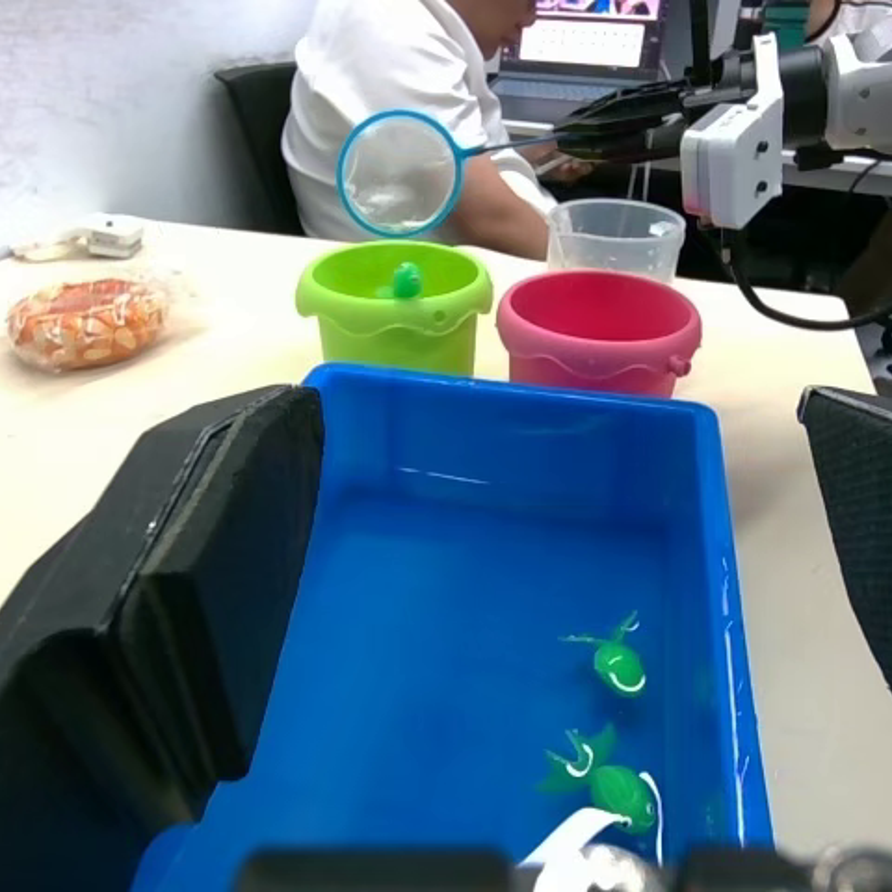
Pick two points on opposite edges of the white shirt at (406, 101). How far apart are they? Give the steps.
Real size ≈ 26.2 cm
Opposite edges: (282, 135), (485, 81)
Size in pixels = √((485 − 282)² + (135 − 81)²) = 210 px
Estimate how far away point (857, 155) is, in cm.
34.1
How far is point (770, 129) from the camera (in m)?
0.296
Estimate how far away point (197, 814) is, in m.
0.068
